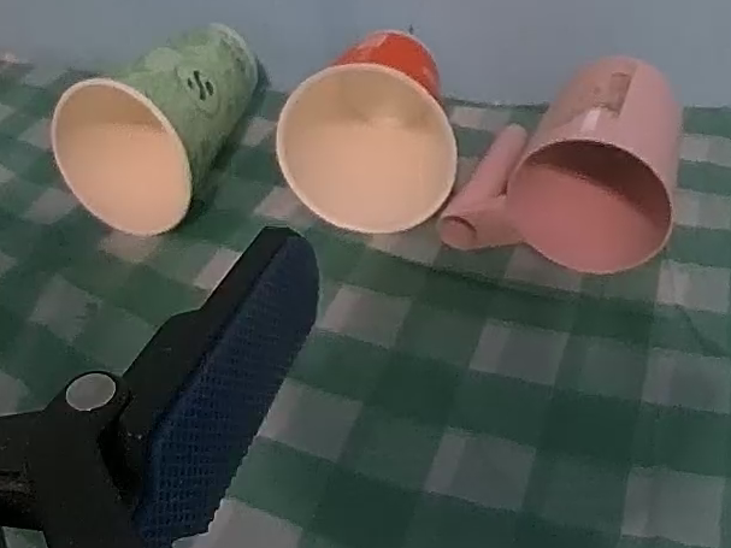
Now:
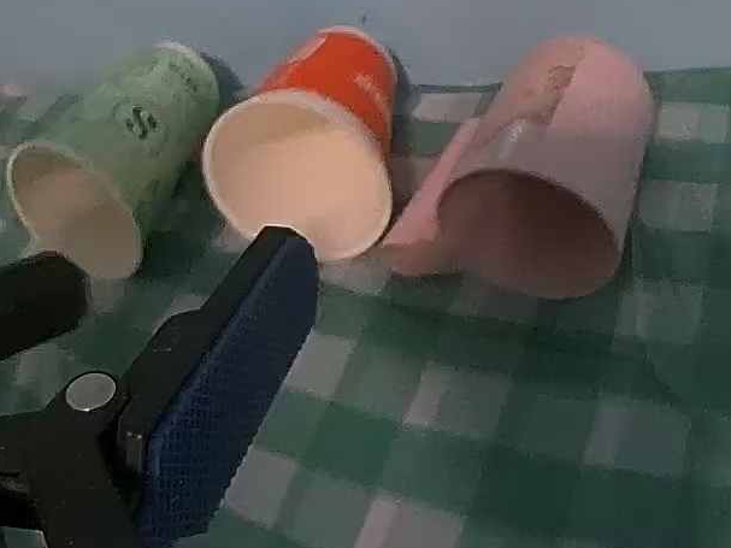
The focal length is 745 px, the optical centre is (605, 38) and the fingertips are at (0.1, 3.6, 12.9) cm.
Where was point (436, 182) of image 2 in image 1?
[495, 164]
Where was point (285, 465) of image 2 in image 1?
[349, 406]
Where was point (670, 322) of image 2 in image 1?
[703, 295]
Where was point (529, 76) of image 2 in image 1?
[592, 80]
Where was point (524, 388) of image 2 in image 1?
[580, 342]
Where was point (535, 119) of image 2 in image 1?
[607, 108]
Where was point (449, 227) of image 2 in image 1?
[514, 199]
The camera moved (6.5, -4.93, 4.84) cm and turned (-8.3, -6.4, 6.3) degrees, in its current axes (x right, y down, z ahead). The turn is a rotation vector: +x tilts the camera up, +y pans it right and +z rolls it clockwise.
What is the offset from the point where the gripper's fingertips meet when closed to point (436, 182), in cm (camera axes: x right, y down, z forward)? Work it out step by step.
Match in image 1: (495, 164)
Lens distortion: small
With the camera's turn undone = (495, 164) rotated by (8.3, 6.4, -6.3) degrees = (588, 61)
Shift in x = 588 - 436 = 152 px
Pixels from centre = 588 - 605 = -17 px
Depth = (focal length * move right - pixels from centre * move ahead) / shift = (745 * 6.5 - (-17) * 4.84) / 152 = (4842.5 - (-82.28)) / 152 = 4924.78 / 152 = 32.4 cm
Right of the camera: about -7.6 cm
Down from the camera: about 6.5 cm
From the fingertips = (right, down, depth) - fingertips = (-7.6, 6.5, 32.4) - (0.1, 3.6, 12.9) = (-7.7, 2.9, 19.5) cm
If I closed now, would that point be between the fingertips? no
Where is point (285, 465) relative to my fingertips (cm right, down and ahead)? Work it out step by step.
Match in image 1: (349, 406)
Lens distortion: too large to triangulate
Depth: about 22.8 cm
Right of the camera: about -12.1 cm
Down from the camera: about 16.1 cm
From the fingertips = (right, down, depth) - fingertips = (-12.1, 16.1, 22.8) - (0.1, 3.6, 12.9) = (-12.2, 12.5, 9.9) cm
If I closed now, would that point be between the fingertips? no
